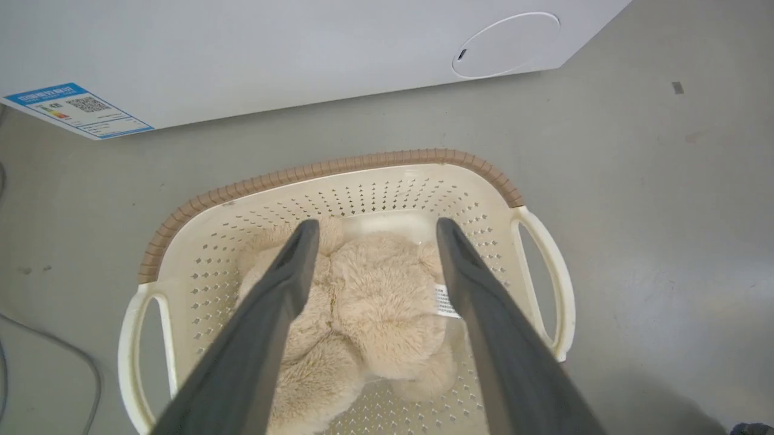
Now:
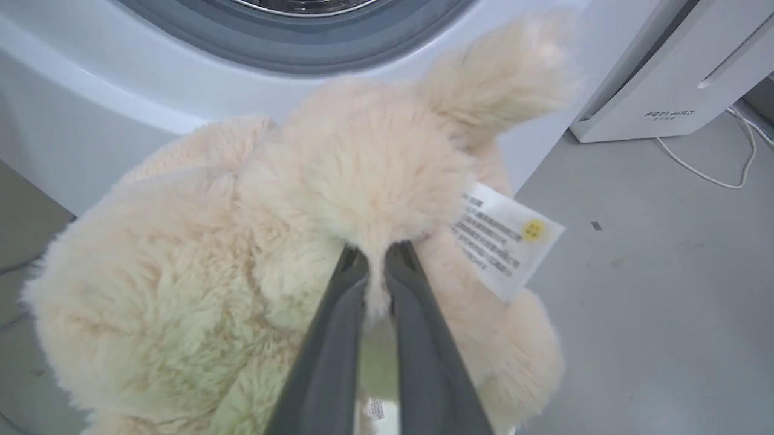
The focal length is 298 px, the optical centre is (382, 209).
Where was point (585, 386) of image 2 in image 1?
[620, 277]
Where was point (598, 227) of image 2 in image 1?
[680, 90]
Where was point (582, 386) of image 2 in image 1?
[617, 277]
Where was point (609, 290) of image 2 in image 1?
[672, 172]
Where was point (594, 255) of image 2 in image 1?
[663, 127]
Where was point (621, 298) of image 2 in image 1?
[684, 181]
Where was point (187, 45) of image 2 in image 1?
out of view
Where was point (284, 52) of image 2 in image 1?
out of view
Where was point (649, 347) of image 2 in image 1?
[702, 238]
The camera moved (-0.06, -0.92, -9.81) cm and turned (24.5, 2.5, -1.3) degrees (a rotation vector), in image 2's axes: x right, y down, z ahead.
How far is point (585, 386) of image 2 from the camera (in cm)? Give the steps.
In image 1: (620, 277)
Lens distortion: small
Corrected for the turn = (620, 277) rotated by (-24.5, -2.5, 1.3) degrees = (646, 437)
Shift in x = 646 - 585 = 61 px
Pixels from centre = 646 - 382 = 264 px
Depth = (focal length × move right - pixels from centre × move ahead) / shift = (298 × (-0.06) - 264 × (-9.81)) / 61 = (-17.88 - (-2589.84)) / 61 = 2571.96 / 61 = 42.2 cm
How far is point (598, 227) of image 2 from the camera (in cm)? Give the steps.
In image 1: (680, 90)
Lens distortion: too large to triangulate
Estimated depth ≈ 58.2 cm
